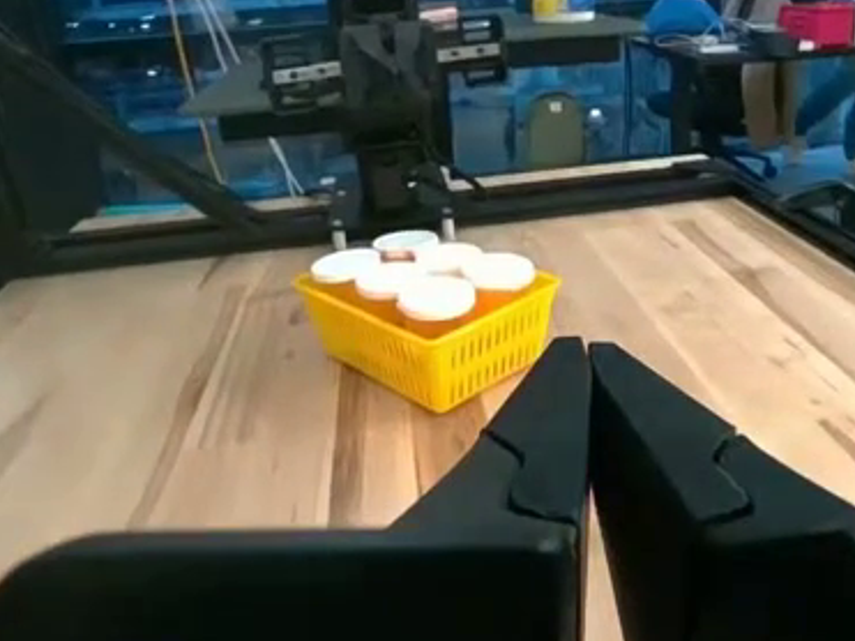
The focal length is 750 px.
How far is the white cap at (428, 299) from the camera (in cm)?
42.6
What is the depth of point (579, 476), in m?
0.066
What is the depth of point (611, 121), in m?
3.654
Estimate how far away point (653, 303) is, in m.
0.567
